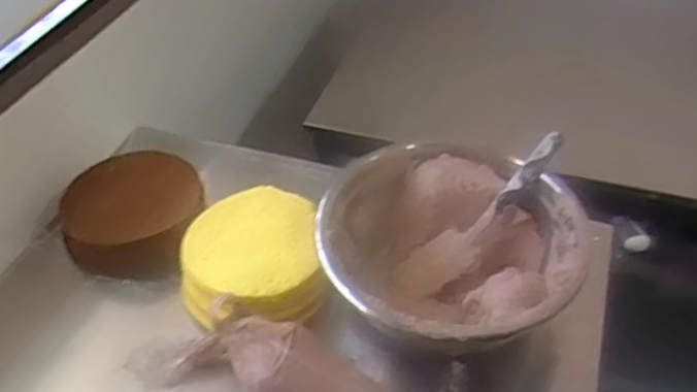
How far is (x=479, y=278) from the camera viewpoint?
29.95 inches

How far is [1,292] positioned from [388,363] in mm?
441

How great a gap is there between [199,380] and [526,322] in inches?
13.23

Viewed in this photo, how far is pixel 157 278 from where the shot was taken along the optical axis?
795 mm

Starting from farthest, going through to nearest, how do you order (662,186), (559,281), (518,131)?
(662,186) > (518,131) > (559,281)

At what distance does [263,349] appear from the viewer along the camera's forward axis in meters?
0.65

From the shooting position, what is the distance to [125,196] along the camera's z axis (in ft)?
2.63

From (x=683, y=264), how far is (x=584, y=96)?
43.5cm

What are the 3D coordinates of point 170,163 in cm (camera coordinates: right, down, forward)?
(-22.2, -4.0, 84.1)

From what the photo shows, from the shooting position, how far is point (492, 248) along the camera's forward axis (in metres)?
0.77

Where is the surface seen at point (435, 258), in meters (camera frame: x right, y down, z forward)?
(0.097, 0.070, 0.754)

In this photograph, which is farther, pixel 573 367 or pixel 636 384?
pixel 636 384

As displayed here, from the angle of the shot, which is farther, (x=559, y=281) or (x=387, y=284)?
(x=387, y=284)

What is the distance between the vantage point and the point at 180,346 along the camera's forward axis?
0.72m

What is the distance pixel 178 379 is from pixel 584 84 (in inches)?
39.53

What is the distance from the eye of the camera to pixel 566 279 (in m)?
0.64

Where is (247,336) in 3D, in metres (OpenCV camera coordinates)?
(-0.097, 0.136, 0.654)

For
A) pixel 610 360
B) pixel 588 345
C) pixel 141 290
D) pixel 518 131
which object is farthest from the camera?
pixel 518 131

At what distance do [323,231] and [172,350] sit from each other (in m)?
0.21

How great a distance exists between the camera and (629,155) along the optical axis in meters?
1.54

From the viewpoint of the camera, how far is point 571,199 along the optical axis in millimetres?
717

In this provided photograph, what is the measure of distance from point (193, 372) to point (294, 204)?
0.22 m

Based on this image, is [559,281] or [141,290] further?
[141,290]
